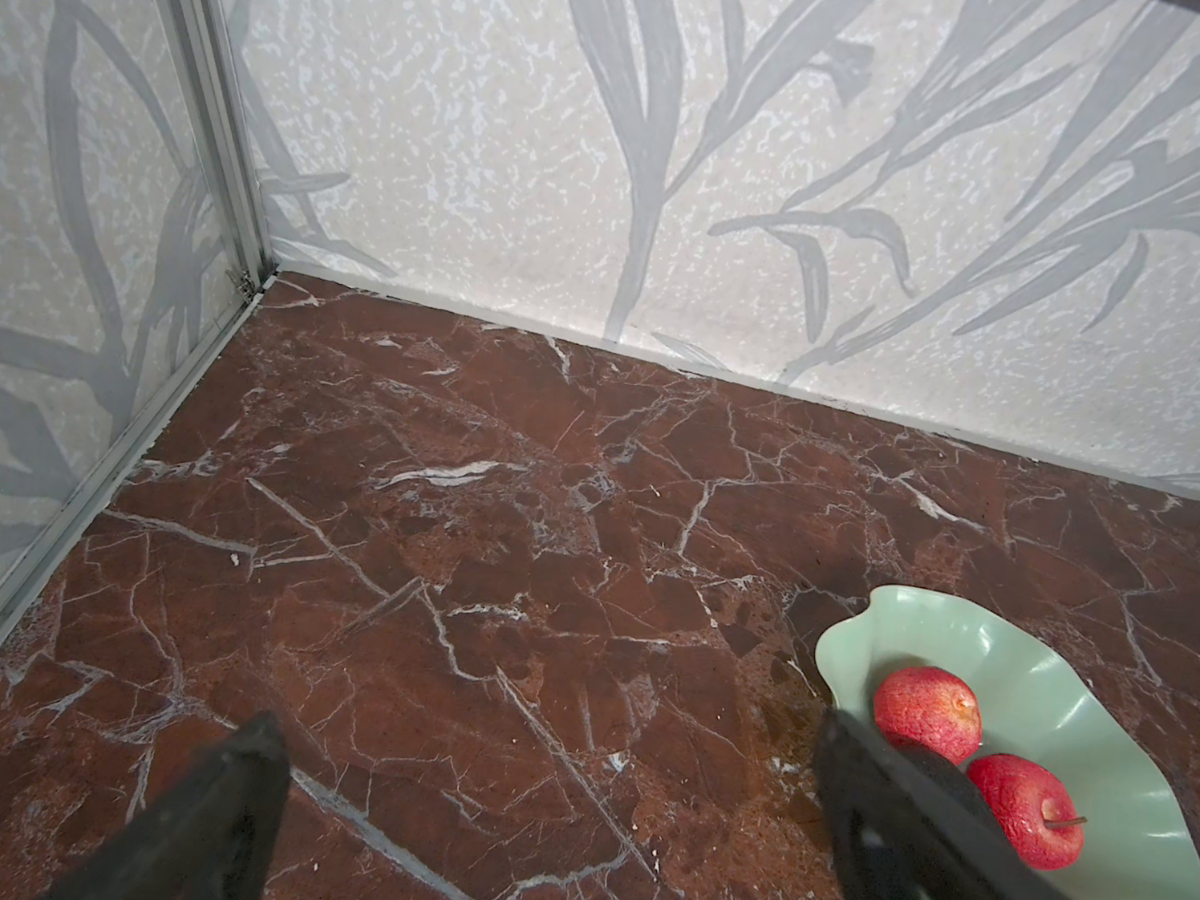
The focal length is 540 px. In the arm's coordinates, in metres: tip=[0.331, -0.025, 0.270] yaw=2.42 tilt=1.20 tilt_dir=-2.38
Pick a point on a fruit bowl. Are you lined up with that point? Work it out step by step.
Fruit bowl: at (1138, 873)
Where the gripper would land if lowered vertically: (445, 884)
Gap right in the image ≈ 0.396 m
Gap up in the image ≈ 0.001 m
Image right, in the arm's axes = (cos(yaw), sin(yaw)) = (cos(2.42), sin(2.42)) = (-0.751, 0.661)
Image up, in the arm's axes = (-sin(yaw), cos(yaw)) = (-0.661, -0.751)
Move = gap right * image right + gap up * image up = 0.396 * (-0.751, 0.661) + 0.001 * (-0.661, -0.751) = (-0.298, 0.261) m
Target = tip + move = (0.331, -0.025) + (-0.298, 0.261) = (0.033, 0.236) m
Distance to move = sqrt((-0.298)^2 + 0.261^2) = 0.396 m
Lined up (within 0.02 m)? 0.396 >= 0.02, so no
